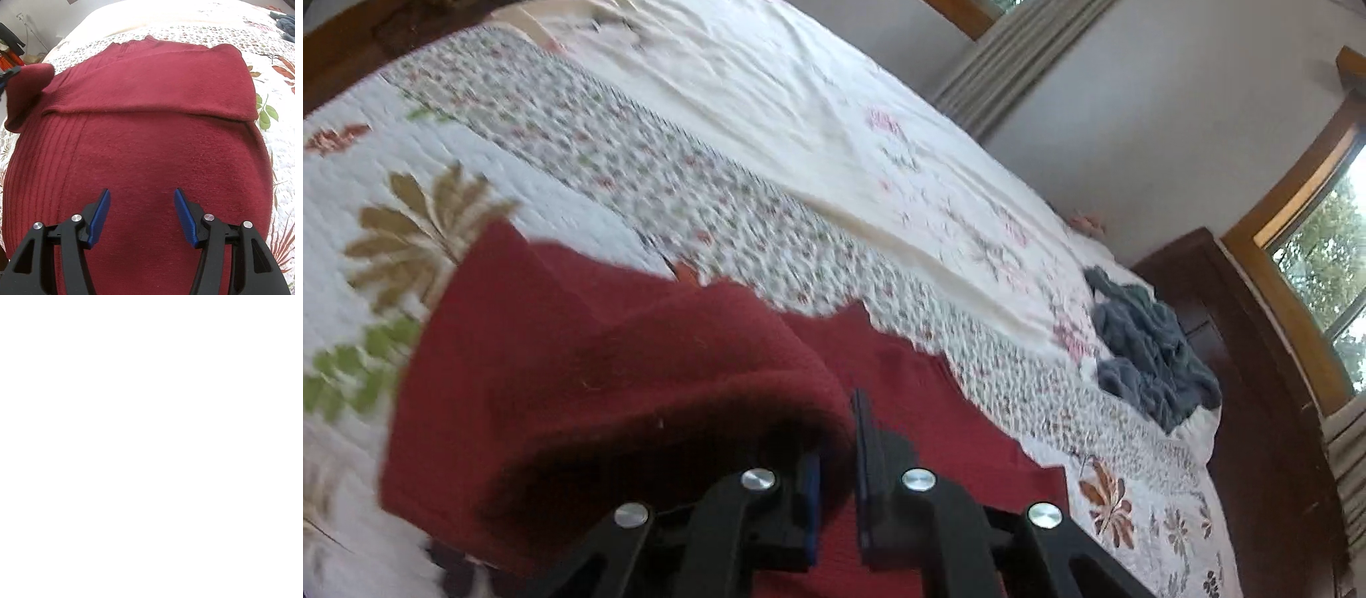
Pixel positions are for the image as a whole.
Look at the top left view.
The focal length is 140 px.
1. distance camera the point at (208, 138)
Approx. 14.2 cm
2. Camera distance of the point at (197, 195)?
Approx. 12.4 cm
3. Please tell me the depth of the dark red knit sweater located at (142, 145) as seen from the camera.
Approx. 15.8 cm
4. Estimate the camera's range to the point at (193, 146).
Approx. 14.3 cm
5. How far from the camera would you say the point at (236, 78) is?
Approx. 15.6 cm
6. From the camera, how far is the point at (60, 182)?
Approx. 16.4 cm
